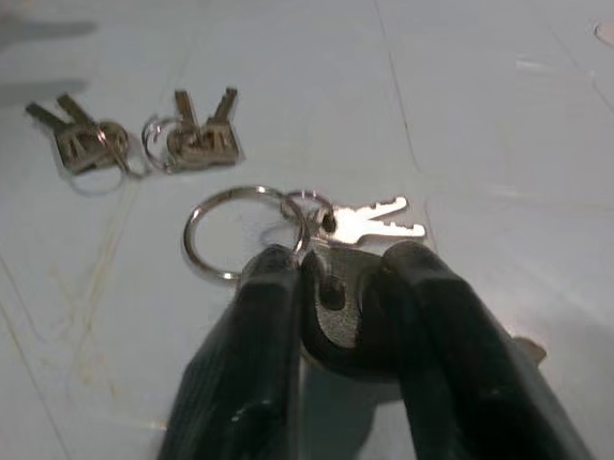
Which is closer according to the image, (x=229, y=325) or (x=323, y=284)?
(x=229, y=325)

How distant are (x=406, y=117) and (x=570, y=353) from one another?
12.1 cm

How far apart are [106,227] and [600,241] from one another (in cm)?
17.7

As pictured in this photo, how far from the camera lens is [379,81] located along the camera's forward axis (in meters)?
0.223

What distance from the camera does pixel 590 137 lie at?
0.205 meters

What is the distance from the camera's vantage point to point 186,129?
0.586 feet

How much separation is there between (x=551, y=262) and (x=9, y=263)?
17.9 cm

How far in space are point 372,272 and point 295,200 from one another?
2.33 inches

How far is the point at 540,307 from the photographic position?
13.8cm

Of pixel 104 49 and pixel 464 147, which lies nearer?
pixel 464 147

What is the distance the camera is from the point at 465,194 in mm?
172

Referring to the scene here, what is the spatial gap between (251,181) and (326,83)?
7.9 centimetres

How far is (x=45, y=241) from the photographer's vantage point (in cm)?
14.4

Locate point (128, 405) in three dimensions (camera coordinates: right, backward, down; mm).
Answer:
(-46, -111, 45)

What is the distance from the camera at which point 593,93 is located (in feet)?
0.759

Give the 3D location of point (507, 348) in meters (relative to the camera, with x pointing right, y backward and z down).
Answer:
(0.029, -0.064, 0.017)

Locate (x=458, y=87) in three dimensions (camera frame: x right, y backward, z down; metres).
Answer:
(0.077, -0.224, -0.073)

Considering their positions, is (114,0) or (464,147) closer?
(464,147)

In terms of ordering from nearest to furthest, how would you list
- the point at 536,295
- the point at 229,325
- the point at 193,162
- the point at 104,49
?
the point at 229,325 < the point at 536,295 < the point at 193,162 < the point at 104,49

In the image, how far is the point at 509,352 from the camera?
63mm

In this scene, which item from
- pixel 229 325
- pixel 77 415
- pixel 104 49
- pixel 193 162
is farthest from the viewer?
pixel 104 49

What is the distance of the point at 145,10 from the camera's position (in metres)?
0.258

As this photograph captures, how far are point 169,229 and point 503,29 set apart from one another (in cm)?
24.7
